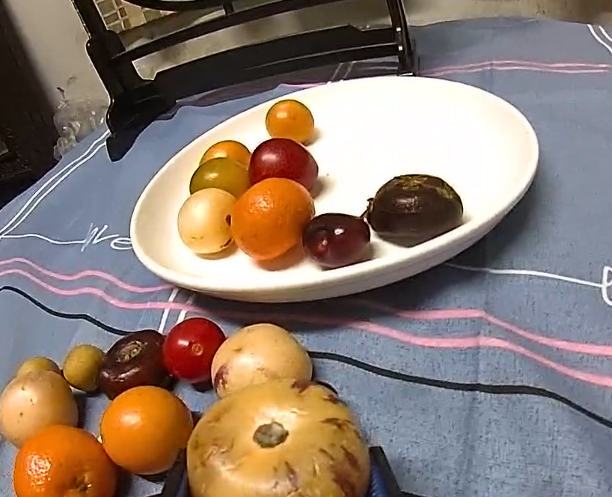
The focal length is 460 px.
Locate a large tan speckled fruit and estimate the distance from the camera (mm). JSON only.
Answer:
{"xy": [277, 465], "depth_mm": 93}

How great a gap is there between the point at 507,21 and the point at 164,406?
0.59 meters

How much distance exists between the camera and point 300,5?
43.0cm

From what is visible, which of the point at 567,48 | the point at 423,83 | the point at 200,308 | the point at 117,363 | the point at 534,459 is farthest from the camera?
the point at 567,48

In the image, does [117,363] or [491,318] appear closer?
[491,318]

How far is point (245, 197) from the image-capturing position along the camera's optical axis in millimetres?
236

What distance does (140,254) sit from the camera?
0.791ft

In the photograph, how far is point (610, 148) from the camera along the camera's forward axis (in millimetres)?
254

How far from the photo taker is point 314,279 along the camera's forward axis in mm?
182

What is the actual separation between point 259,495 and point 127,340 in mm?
152

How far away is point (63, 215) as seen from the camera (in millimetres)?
423

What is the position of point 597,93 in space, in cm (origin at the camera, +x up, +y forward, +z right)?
(14.0, 31.0, 23.6)

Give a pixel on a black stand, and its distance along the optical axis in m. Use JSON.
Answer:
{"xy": [265, 60], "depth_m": 0.479}

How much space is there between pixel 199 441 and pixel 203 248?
6.40 inches

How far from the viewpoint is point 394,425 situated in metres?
0.16

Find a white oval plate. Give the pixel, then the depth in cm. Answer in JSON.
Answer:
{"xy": [440, 139], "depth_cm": 30.1}

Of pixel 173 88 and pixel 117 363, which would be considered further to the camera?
pixel 173 88

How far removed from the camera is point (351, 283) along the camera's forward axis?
7.31 inches

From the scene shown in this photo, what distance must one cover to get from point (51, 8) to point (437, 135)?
1.49m

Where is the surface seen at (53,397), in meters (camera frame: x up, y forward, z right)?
(-0.068, 0.191, -0.124)
